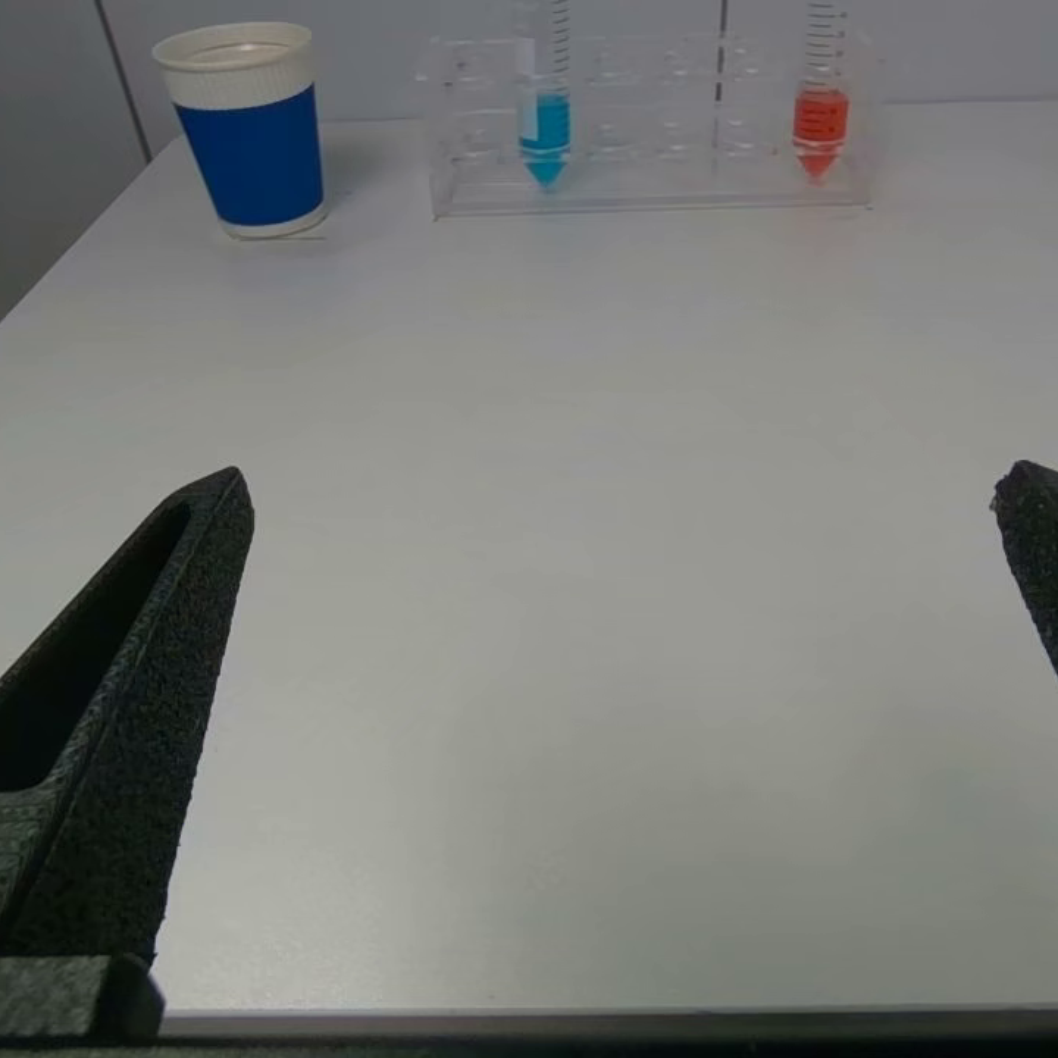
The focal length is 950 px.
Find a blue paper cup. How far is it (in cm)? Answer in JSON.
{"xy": [240, 68], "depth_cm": 45.3}
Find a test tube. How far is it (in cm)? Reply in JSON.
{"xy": [547, 137], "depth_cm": 51.8}
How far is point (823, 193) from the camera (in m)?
0.532
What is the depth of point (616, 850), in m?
0.239
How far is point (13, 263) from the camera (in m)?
0.803
